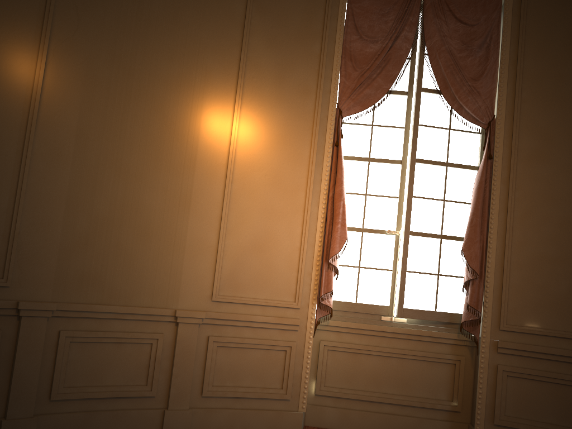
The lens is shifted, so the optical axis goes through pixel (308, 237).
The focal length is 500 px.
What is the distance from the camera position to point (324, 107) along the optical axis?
13.5ft

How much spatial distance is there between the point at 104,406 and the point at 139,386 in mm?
256

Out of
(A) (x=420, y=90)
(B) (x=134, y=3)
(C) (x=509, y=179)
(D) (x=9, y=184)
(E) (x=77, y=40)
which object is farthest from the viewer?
(A) (x=420, y=90)

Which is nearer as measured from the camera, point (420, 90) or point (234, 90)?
point (234, 90)

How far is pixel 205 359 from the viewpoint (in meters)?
3.73

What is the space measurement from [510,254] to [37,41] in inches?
144

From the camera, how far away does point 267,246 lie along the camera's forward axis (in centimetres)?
393

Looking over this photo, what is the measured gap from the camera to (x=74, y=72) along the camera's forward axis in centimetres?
330

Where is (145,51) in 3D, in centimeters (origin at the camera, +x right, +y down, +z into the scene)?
(-119, -135, 360)

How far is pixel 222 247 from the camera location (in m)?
3.80

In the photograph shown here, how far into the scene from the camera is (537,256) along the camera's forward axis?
381 cm

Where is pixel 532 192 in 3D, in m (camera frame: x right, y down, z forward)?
(1.75, -0.35, 3.88)

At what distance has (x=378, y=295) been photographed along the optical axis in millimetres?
4211

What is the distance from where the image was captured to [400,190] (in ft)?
14.0

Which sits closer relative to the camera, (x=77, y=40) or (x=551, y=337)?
(x=77, y=40)

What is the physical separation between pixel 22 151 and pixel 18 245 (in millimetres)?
591

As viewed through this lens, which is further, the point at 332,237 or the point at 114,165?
the point at 332,237

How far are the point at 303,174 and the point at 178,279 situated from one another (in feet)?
4.23

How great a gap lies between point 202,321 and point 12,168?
1613 millimetres

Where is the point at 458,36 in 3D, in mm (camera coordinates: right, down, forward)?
(1259, -1692, 4173)

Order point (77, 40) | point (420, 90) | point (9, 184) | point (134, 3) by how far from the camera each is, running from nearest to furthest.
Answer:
point (9, 184), point (77, 40), point (134, 3), point (420, 90)

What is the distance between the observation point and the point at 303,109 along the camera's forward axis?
13.4ft

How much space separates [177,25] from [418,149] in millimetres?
2146
